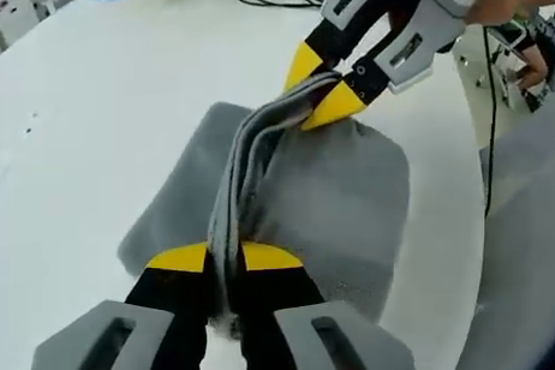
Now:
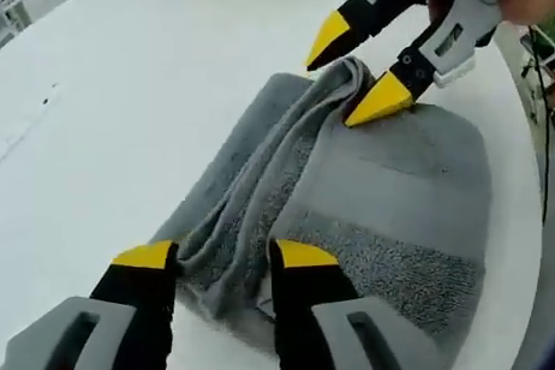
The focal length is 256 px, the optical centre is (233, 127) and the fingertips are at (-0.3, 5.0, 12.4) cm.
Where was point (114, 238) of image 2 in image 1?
[97, 248]
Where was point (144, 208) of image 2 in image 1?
[118, 219]
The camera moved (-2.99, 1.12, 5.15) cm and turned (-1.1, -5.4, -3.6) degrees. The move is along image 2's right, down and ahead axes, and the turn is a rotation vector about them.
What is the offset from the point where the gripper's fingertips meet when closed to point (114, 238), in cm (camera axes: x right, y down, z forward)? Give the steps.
In image 1: (97, 248)
Lens distortion: too large to triangulate
Depth by eye ≈ 15.2 cm
Right of the camera ≈ -8.3 cm
Down from the camera ≈ 7.7 cm
From the fingertips = (right, down, depth) - fingertips = (-8.3, 7.7, 15.2) - (-0.3, 5.0, 12.4) = (-8.0, 2.7, 2.8) cm
Is that point where the fingertips would close? no
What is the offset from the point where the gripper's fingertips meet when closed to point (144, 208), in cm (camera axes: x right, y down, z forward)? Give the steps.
In image 1: (118, 219)
Lens distortion: too large to triangulate
Depth by eye ≈ 16.6 cm
Right of the camera ≈ -6.3 cm
Down from the camera ≈ 5.7 cm
From the fingertips = (right, down, depth) - fingertips = (-6.3, 5.7, 16.6) - (-0.3, 5.0, 12.4) = (-6.0, 0.7, 4.2) cm
Is that point where the fingertips would close? no
